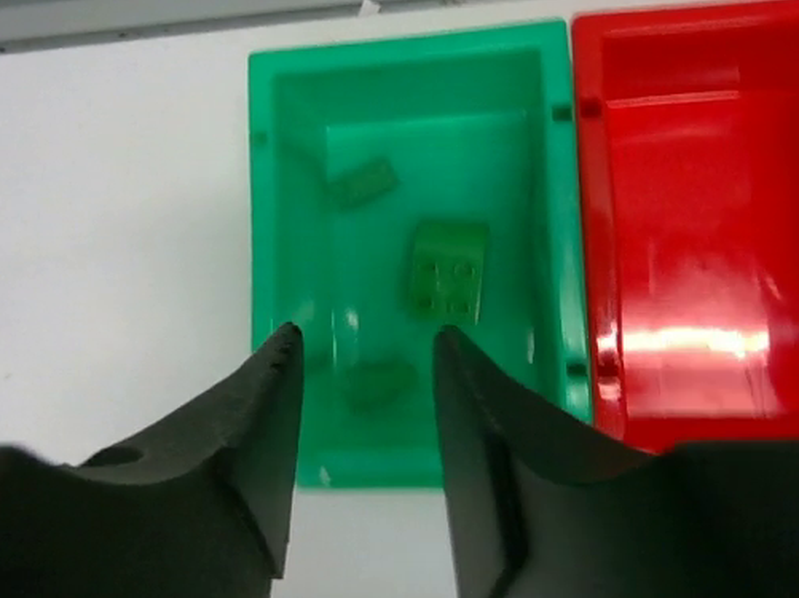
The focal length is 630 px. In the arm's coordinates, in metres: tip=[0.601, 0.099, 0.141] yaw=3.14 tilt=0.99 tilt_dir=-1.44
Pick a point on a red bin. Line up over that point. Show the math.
Red bin: pixel (728, 123)
Where the gripper would land: (437, 331)
Offset right in the picture ≈ 0.133 m
Offset up in the picture ≈ 0.091 m
Picture right, in the arm's axes = (cos(yaw), sin(yaw)) = (cos(3.14), sin(3.14)) = (-1.000, 0.002)
Picture up, in the arm's axes = (-sin(yaw), cos(yaw)) = (-0.002, -1.000)
Move = offset right × picture right + offset up × picture up = 0.133 × (-1.000, 0.002) + 0.091 × (-0.002, -1.000) = (-0.133, -0.091) m
Target = tip + move = (0.601, 0.099) + (-0.133, -0.091) = (0.468, 0.008) m
Length of the move = √((-0.133)² + (-0.091)²) = 0.161 m
Lined up before moving (within 0.02 m)? 0.161 ≥ 0.02, so no
